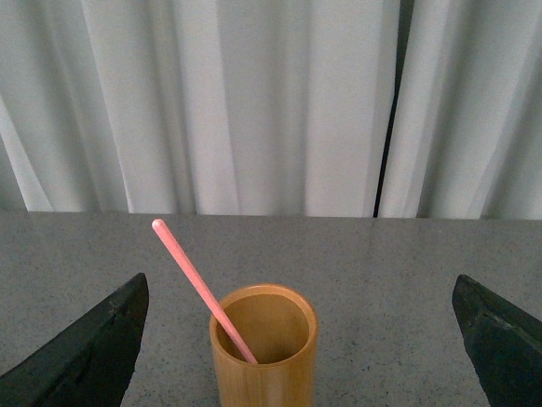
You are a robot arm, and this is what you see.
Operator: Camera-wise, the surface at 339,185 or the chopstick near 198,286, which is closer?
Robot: I'd say the chopstick near 198,286.
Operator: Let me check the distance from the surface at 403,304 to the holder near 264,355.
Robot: It's about 21.6 centimetres.
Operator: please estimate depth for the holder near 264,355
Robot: Approximately 34.5 centimetres.
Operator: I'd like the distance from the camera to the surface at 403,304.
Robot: It's 47.2 centimetres away.
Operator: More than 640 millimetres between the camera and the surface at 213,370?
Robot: no
